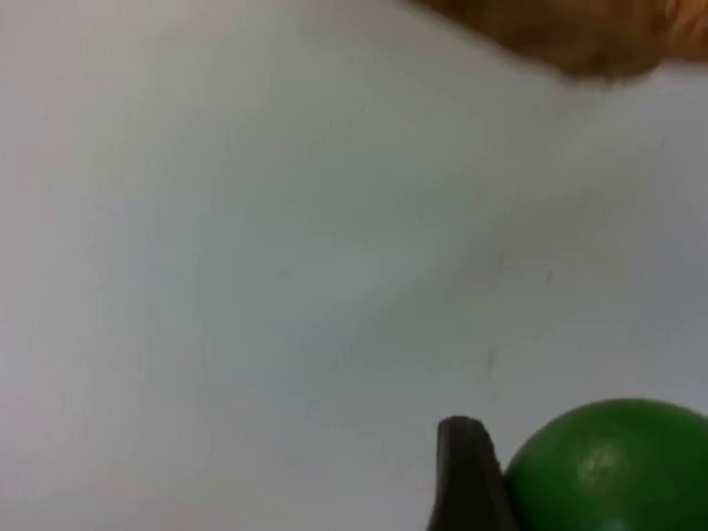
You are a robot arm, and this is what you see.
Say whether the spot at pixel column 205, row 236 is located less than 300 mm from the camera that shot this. No.
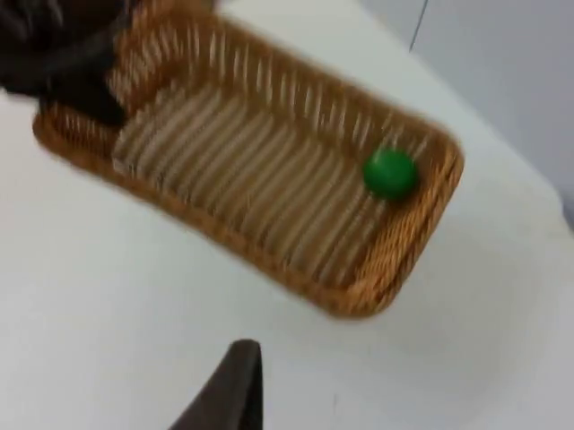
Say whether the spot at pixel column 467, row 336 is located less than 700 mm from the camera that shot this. Yes.
